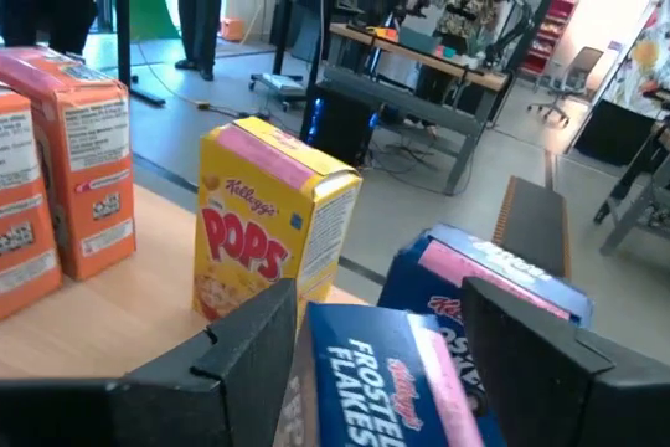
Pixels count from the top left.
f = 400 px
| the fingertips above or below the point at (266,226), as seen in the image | below |
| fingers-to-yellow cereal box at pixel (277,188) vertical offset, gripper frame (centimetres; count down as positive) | -0.7 |
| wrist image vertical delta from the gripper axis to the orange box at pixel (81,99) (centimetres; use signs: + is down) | -4.4 |
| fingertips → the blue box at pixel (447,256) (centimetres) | 5.1 |
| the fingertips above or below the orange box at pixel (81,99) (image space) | below |
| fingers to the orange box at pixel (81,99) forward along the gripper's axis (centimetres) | 11.3 |
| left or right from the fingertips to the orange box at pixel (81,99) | left |
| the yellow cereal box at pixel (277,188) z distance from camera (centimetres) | 18.2 |
